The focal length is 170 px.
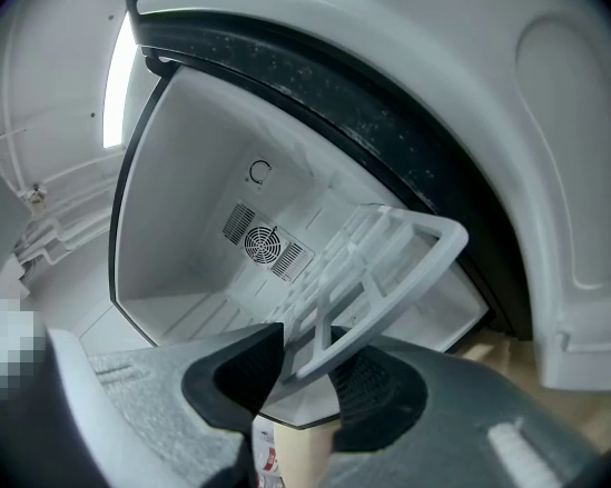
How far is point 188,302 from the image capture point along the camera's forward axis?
0.317m

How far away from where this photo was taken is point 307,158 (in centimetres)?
15.8

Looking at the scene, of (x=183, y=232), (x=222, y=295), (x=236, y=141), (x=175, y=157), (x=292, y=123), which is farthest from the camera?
(x=222, y=295)

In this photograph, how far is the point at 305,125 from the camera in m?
0.105

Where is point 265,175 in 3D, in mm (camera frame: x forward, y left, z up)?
(322, 81, 140)

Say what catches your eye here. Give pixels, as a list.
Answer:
- shelf (384, 262)

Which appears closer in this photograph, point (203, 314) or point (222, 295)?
point (203, 314)

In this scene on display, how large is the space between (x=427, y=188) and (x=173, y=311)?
16.47 inches

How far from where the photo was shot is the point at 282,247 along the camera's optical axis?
35.6cm

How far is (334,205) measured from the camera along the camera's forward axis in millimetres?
324

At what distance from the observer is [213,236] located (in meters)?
0.373

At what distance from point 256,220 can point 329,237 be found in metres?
0.161

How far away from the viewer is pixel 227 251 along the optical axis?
38.0 cm

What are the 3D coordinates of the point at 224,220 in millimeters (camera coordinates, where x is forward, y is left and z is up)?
(360, 185, 53)

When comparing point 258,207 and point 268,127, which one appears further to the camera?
point 258,207

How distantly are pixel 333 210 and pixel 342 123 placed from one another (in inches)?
10.64

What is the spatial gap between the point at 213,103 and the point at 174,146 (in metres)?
0.070

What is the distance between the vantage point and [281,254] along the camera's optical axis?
0.362 metres
